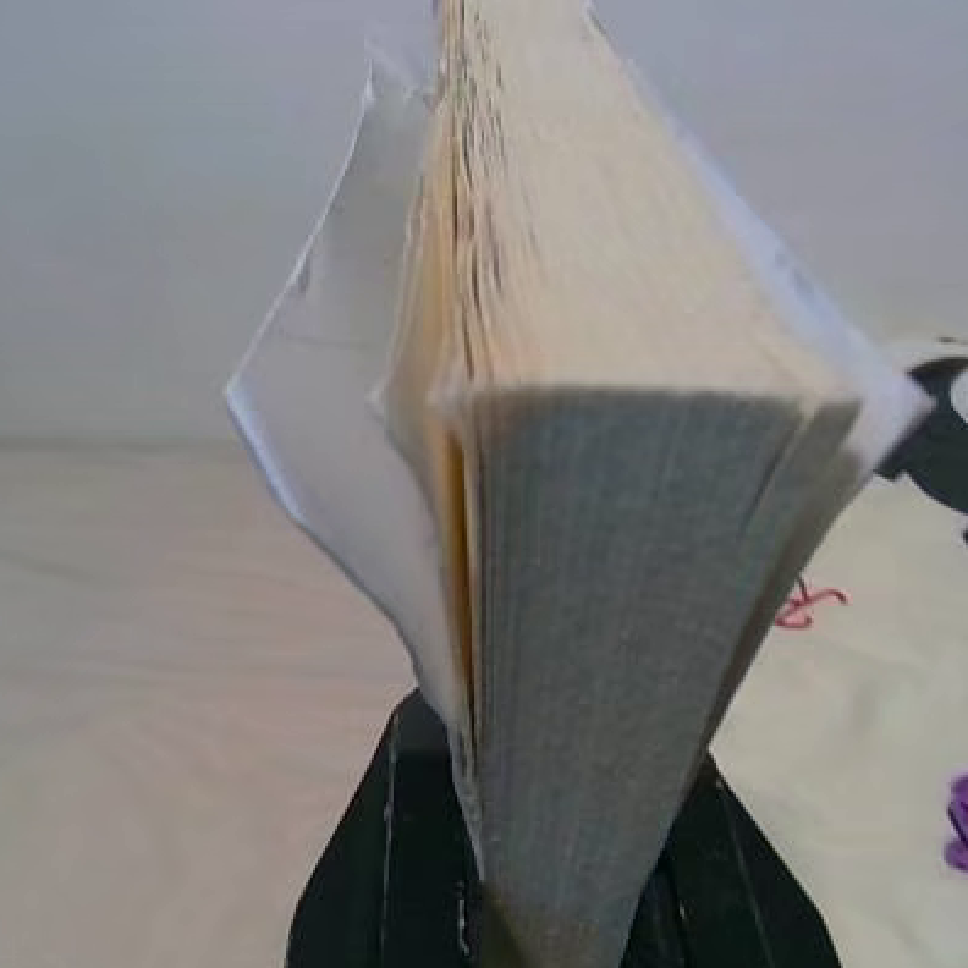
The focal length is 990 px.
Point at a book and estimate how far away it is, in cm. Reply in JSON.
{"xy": [600, 531], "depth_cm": 6.0}
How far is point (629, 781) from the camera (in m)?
0.066
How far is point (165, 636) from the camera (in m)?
0.793
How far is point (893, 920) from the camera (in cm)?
40.7
